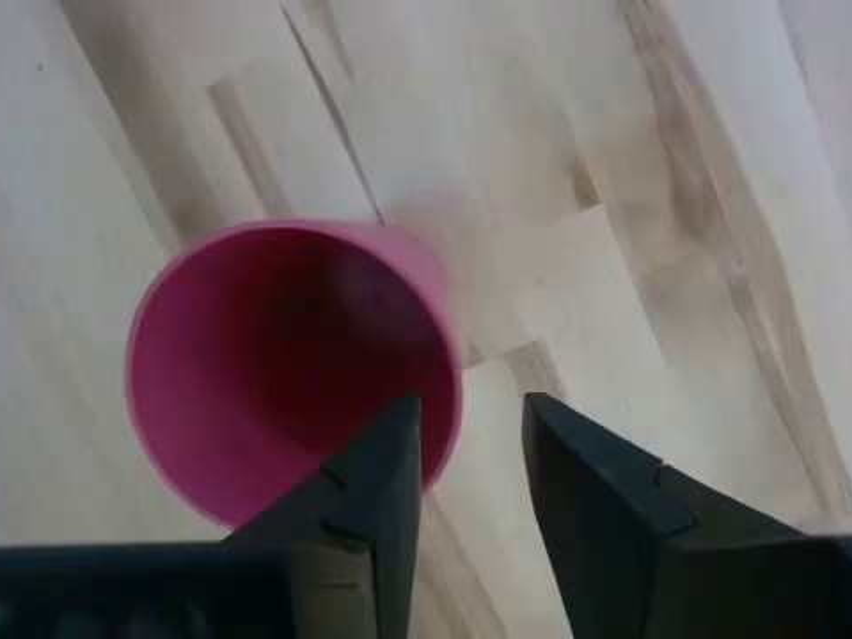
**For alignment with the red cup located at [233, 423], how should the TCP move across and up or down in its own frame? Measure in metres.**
0.065 m to the left, then 0.027 m down

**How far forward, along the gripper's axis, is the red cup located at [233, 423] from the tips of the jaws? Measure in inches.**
about 1.7 in

